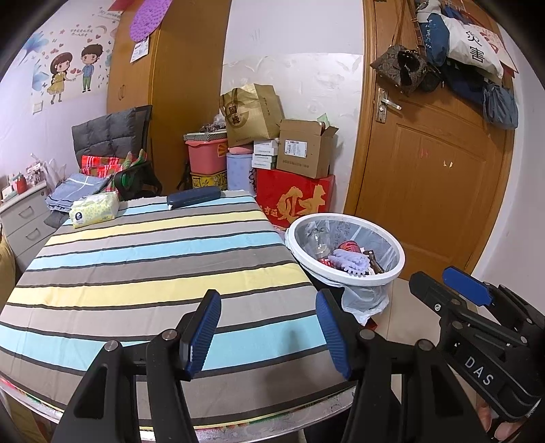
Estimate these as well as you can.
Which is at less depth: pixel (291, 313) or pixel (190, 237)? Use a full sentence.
Between pixel (291, 313) and pixel (190, 237), the lens is nearest to pixel (291, 313).
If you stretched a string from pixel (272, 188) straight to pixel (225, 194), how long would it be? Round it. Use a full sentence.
In the real scene, pixel (272, 188) and pixel (225, 194) are separated by 54 cm, point to point.
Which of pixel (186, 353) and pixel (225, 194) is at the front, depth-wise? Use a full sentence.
Of pixel (186, 353) and pixel (225, 194), nearest the camera position is pixel (186, 353).
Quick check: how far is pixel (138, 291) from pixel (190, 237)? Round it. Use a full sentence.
The estimated distance from pixel (190, 237) to pixel (138, 291) is 15 cm.
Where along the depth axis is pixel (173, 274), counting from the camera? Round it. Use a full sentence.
The range from the camera to pixel (173, 274) is 28 cm.
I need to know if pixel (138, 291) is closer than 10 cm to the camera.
no
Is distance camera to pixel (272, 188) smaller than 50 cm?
no
